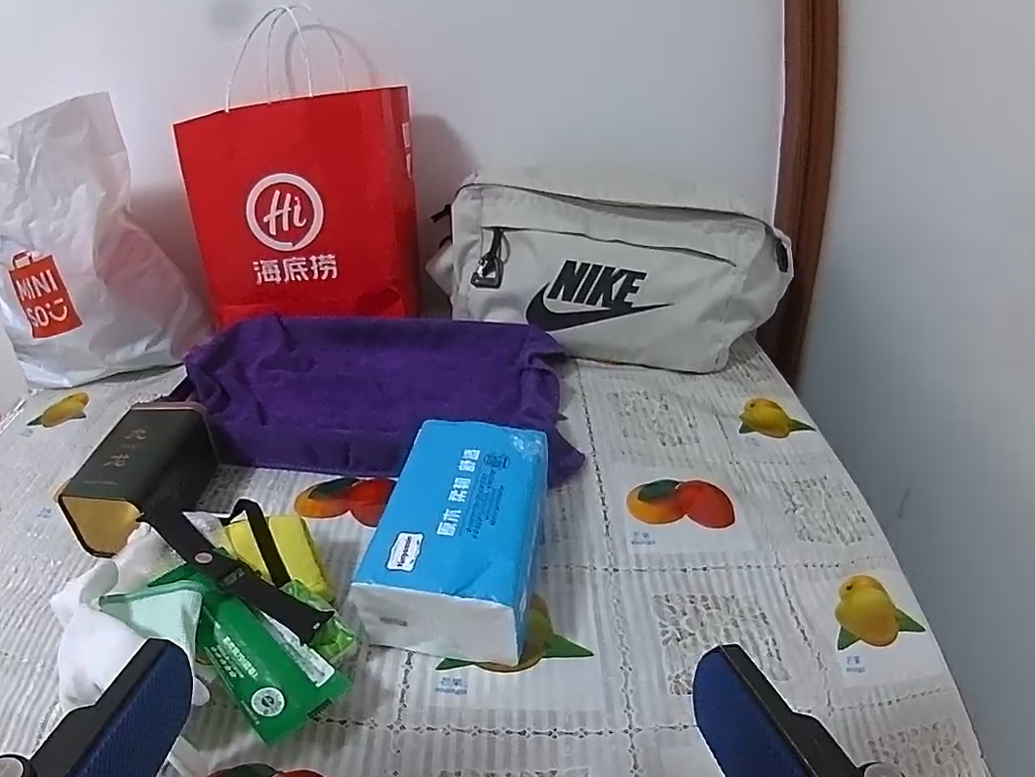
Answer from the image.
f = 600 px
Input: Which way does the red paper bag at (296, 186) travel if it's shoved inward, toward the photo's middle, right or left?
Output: Right.
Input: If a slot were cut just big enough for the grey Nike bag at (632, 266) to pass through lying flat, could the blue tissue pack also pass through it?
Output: Yes.
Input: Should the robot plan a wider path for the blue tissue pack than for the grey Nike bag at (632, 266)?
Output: No.
